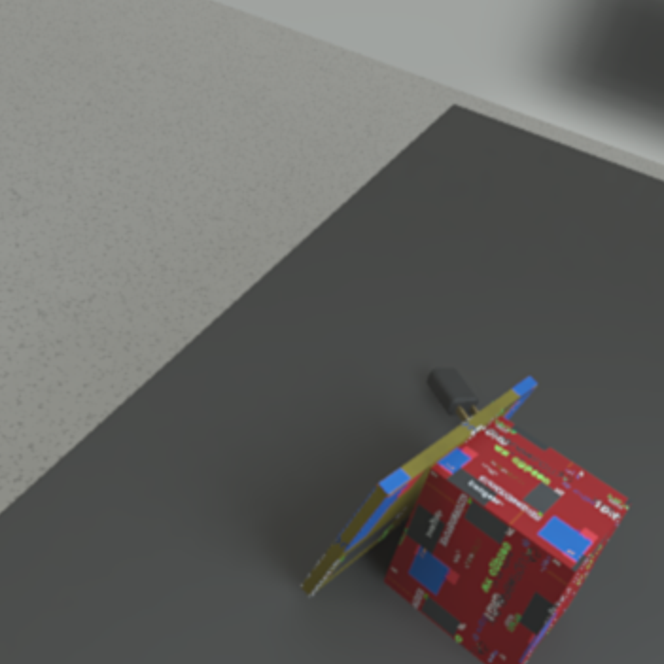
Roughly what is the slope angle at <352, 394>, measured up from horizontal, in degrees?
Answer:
~0 deg
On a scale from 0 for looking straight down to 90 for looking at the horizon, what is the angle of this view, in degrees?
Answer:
~59 deg
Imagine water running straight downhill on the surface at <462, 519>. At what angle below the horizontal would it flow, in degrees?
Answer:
~90 deg
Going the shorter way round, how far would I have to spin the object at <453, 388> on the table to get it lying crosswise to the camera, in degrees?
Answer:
~70 deg
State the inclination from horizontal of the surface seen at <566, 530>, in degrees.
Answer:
~0 deg
